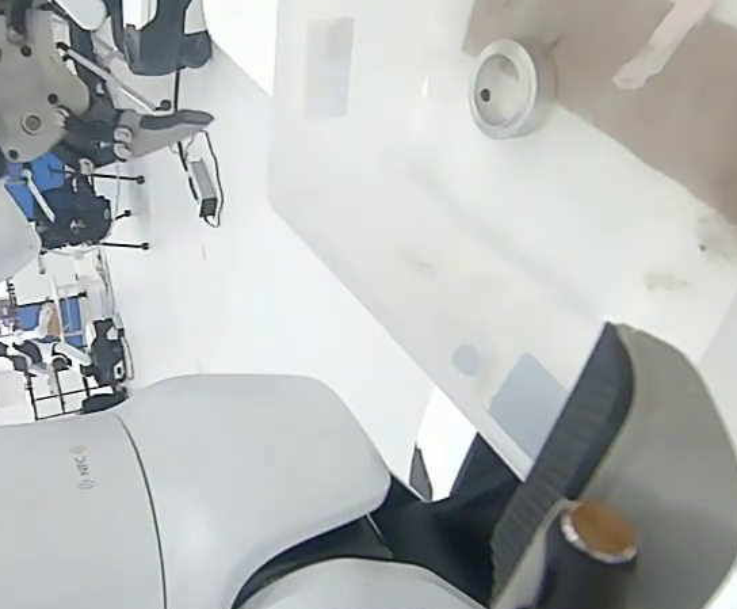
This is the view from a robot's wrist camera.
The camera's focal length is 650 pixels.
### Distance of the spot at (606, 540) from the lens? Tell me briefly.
The spot at (606, 540) is at a depth of 0.084 meters.

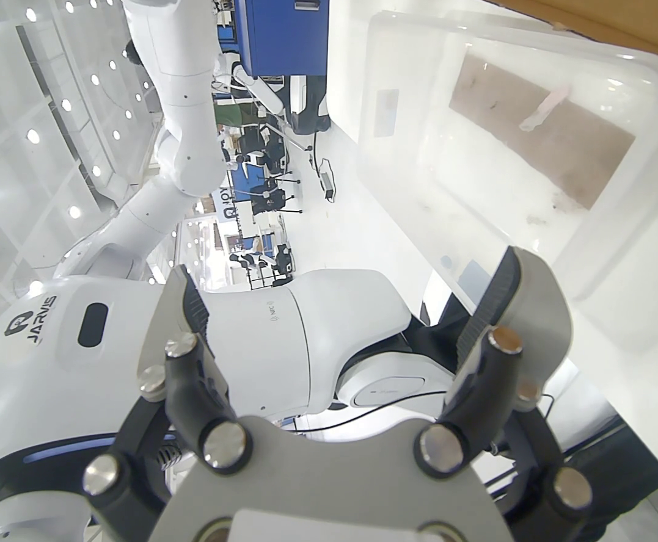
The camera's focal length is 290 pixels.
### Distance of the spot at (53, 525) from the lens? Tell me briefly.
The spot at (53, 525) is at a depth of 0.275 meters.

